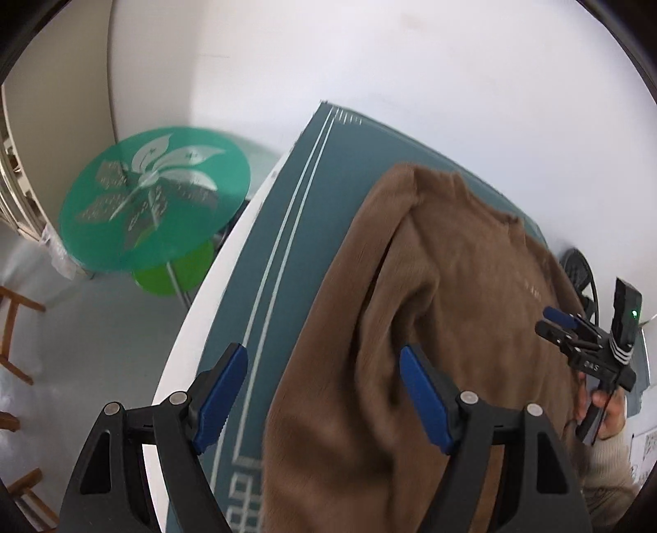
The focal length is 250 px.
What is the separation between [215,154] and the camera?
513 mm

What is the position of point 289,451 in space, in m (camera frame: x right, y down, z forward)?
(-0.023, 0.112, 0.133)

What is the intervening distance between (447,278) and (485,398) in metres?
0.141

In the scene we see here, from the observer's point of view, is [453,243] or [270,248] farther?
[453,243]

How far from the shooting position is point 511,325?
267 mm

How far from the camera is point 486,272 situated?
0.983ft

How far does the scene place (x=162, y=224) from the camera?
393mm

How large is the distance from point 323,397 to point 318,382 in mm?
11

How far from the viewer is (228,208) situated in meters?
0.454

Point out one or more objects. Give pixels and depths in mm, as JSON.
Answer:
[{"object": "teal mat", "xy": [287, 246], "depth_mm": 232}, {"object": "green round table", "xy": [156, 197], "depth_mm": 412}]

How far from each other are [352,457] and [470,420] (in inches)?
4.73

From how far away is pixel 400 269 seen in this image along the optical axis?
0.705ft

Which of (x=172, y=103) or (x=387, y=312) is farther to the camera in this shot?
(x=172, y=103)

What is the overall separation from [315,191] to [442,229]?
0.562 ft

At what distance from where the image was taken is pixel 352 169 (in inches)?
13.22

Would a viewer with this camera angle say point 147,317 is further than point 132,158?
Yes

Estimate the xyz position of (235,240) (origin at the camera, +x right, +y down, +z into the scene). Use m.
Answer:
(-0.083, -0.034, 0.221)

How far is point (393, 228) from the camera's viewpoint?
0.841 ft
